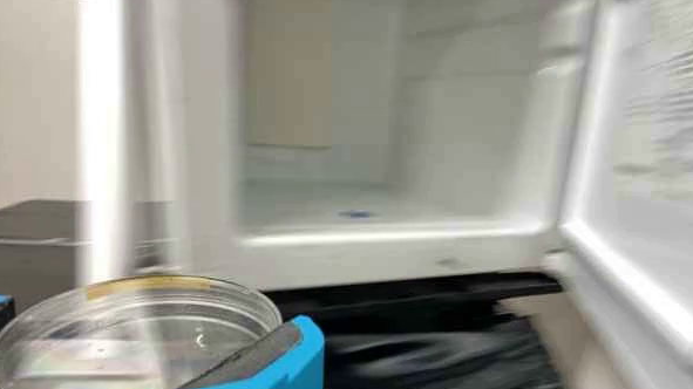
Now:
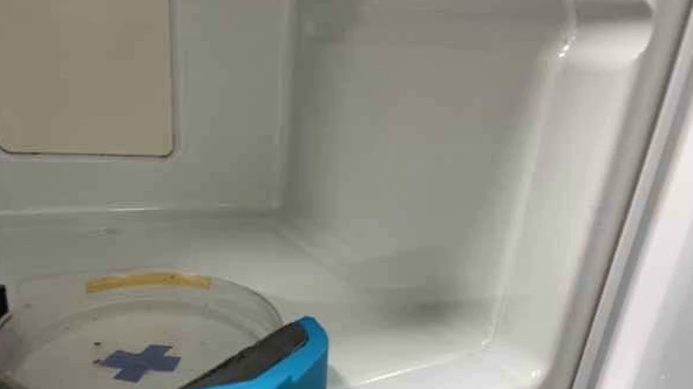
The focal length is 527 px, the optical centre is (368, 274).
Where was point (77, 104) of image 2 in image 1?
[284, 116]
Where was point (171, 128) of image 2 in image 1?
[330, 129]
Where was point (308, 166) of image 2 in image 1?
[408, 149]
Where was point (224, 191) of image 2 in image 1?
[355, 168]
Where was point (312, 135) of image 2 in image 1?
[410, 130]
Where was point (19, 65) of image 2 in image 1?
[258, 93]
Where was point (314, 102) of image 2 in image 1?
[412, 111]
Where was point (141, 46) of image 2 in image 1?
[319, 83]
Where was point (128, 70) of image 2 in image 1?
[311, 97]
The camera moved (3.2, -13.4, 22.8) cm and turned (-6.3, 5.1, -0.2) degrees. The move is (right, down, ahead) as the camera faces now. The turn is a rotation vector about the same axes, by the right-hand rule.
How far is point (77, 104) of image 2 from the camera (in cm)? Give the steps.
Same point in image 1: (284, 116)
Lens distortion: small
Corrected for the turn = (284, 116) rotated by (6.3, -5.1, 0.2) degrees = (231, 46)
Shift in x = 231 - 77 = 154 px
Pixels from centre = 231 - 368 = -137 px
Depth = (focal length · move right - pixels from centre · move ahead) / shift = (527 · 3.2 - (-137) · 22.8) / 154 = (1686.4 - (-3123.6)) / 154 = 4810 / 154 = 31.2 cm
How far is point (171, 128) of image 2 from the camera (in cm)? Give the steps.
Same point in image 1: (330, 129)
Lens distortion: small
Corrected for the turn = (330, 129) rotated by (6.3, -5.1, 0.2) degrees = (281, 62)
Shift in x = 281 - 171 = 110 px
Pixels from centre = 281 - 368 = -87 px
Depth = (focal length · move right - pixels from centre · move ahead) / shift = (527 · 3.2 - (-87) · 22.8) / 110 = (1686.4 - (-1983.6)) / 110 = 3670 / 110 = 33.4 cm
